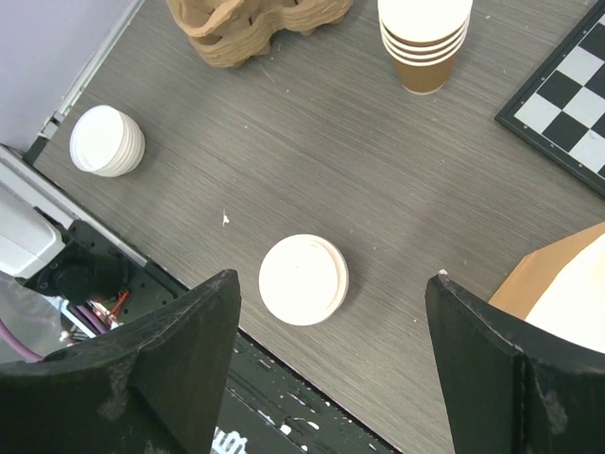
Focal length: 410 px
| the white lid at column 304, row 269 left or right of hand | left |
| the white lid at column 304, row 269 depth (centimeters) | 39.3 |
